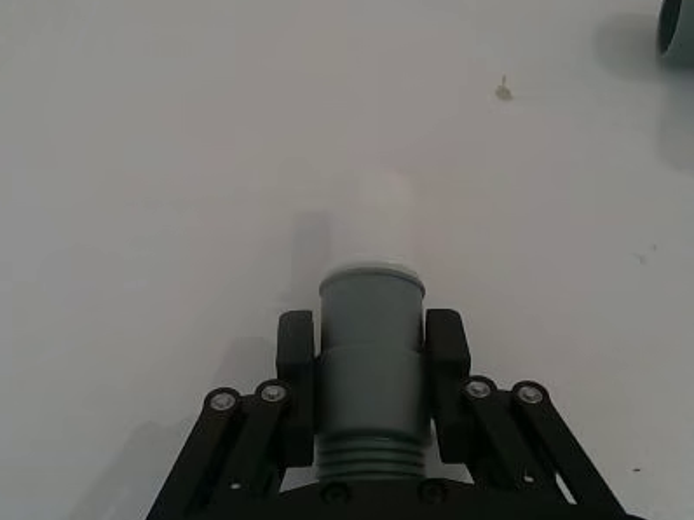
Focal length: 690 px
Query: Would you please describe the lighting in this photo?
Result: Fairly dim, with soft shadows.
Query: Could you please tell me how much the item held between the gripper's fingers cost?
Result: I can't tell its price from the photo.
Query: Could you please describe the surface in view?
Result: It is a plain, whitish surface with a few small marks or specks on it.
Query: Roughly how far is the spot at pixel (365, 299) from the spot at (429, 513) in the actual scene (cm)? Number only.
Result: 6.5
